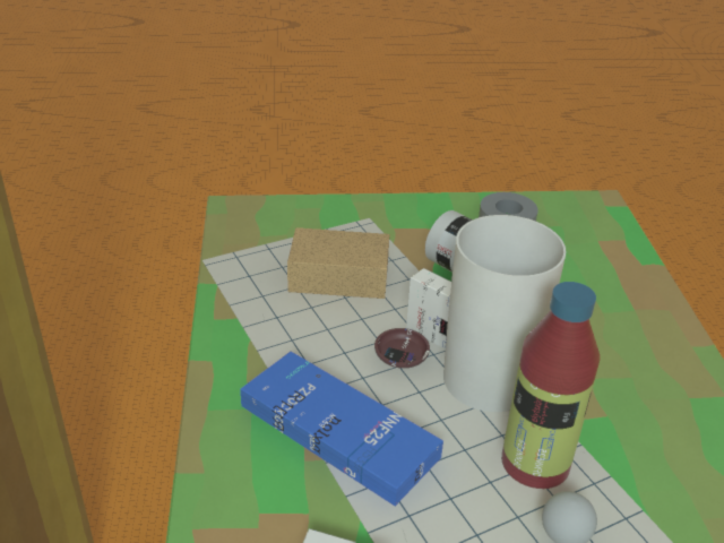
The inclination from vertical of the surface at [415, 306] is 0°.
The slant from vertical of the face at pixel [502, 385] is 2°.
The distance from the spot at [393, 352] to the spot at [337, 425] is 12 cm.
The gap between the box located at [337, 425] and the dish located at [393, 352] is 6 cm.
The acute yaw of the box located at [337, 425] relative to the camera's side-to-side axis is 38°.
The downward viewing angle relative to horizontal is 36°.
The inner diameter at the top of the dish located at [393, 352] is 5 cm.
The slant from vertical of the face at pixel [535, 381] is 0°.
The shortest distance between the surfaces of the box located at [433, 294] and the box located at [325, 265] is 4 cm.
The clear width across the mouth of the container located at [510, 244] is 8 cm.
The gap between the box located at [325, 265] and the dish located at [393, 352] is 6 cm.
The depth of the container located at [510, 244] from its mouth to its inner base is 15 cm.
